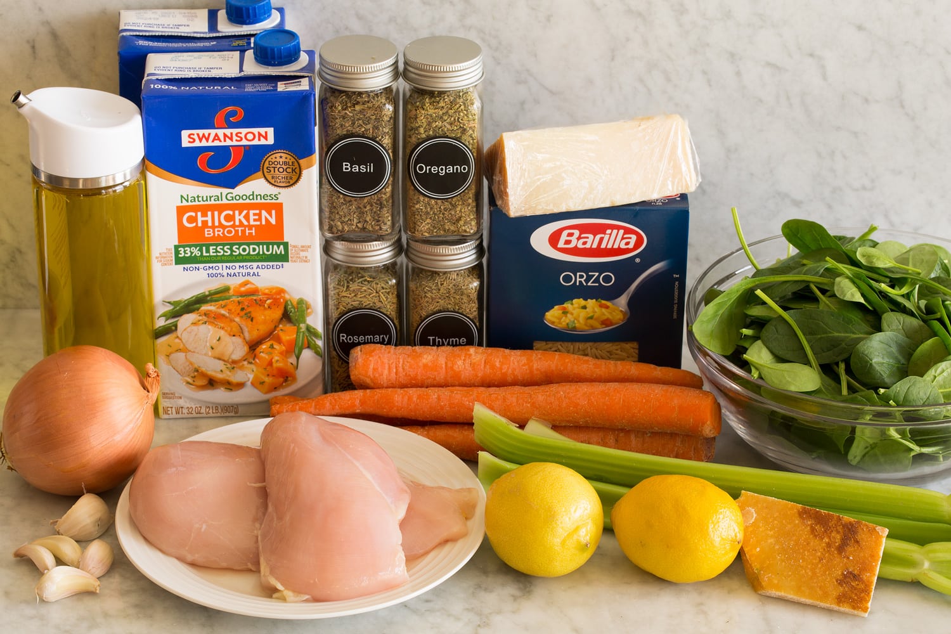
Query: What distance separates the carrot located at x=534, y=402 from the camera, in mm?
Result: The depth is 834 mm.
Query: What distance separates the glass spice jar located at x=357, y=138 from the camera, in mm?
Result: The depth is 814 mm.
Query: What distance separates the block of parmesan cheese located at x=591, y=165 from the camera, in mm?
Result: The depth is 833 mm.
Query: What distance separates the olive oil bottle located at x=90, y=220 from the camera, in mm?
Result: The depth is 799 mm.
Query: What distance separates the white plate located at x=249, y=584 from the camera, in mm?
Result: The depth is 721 mm.
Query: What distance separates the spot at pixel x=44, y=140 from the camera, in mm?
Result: The depth is 767 mm.
